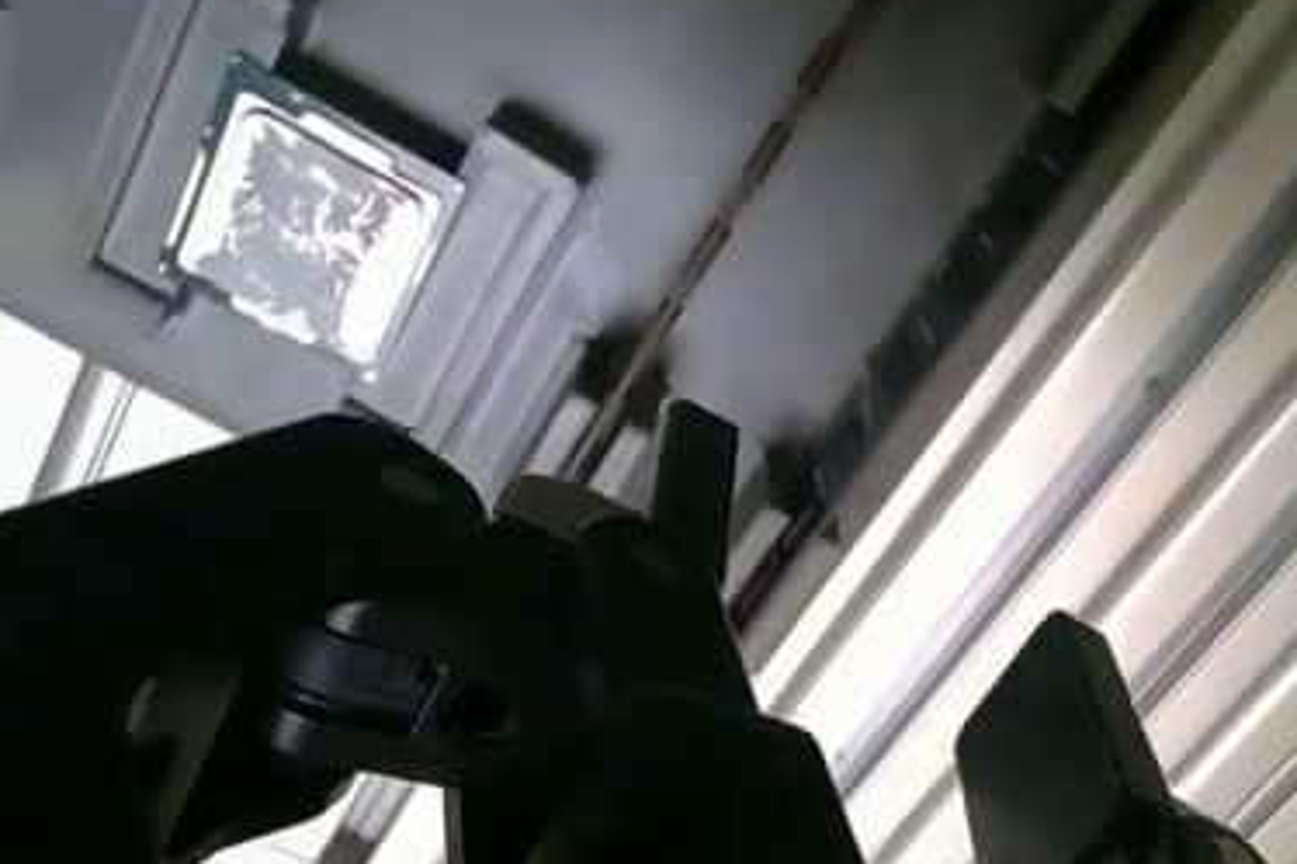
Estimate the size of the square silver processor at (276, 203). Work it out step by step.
True size: about 3.6 cm
Edge pixels: (197, 164), (421, 275)
Apparent size = sqrt((421 - 197)^2 + (275 - 164)^2) = 250 px
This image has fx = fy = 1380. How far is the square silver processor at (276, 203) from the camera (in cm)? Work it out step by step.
Depth = focal length * true size / apparent size = 1380 * 3.6 / 250 = 19.9 cm
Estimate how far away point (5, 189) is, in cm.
21.5
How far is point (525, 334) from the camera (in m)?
0.227
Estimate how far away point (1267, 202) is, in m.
0.230
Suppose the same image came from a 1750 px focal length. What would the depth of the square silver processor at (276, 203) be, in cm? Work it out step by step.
Depth = focal length * true size / apparent size = 1750 * 3.6 / 250 = 25.2 cm
